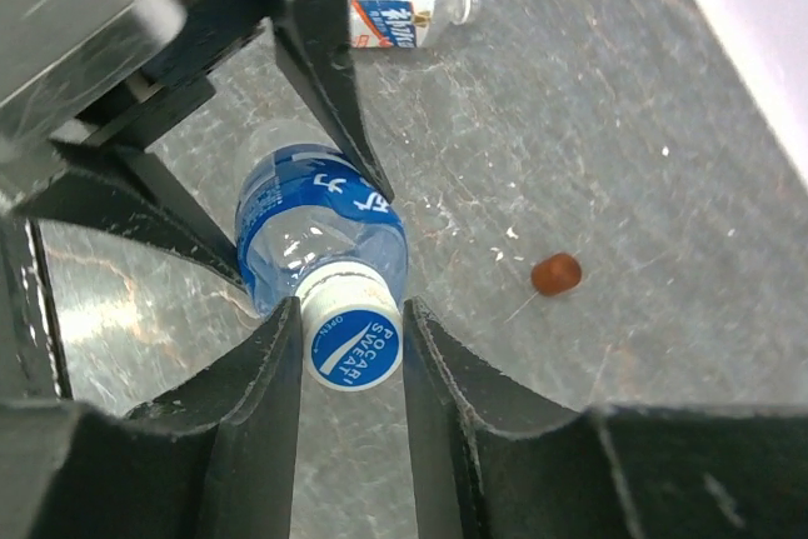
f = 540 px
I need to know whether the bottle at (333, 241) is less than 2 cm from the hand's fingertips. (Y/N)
N
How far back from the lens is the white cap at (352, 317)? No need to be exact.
14 cm
